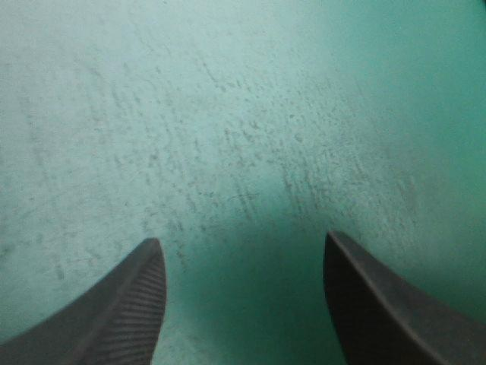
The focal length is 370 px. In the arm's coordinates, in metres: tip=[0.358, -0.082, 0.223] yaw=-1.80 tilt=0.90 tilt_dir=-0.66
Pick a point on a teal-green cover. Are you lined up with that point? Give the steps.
Teal-green cover: pixel (228, 114)
Spot straight below the gripper: (133, 304)
Error right in the image ≈ 0.072 m
Error up in the image ≈ 0.166 m
Image right, in the arm's axes = (cos(yaw), sin(yaw)) = (cos(-1.80), sin(-1.80)) = (-0.227, -0.974)
Image up, in the arm's axes = (-sin(yaw), cos(yaw)) = (0.974, -0.227)
Move = error right × image right + error up × image up = 0.072 × (-0.227, -0.974) + 0.166 × (0.974, -0.227) = (0.145, -0.108) m
Target = tip + move = (0.358, -0.082) + (0.145, -0.108) = (0.503, -0.190) m
Distance to move = √(0.145² + (-0.108)²) = 0.181 m
Lined up (within 0.02 m)? 0.181 ≥ 0.02, so no
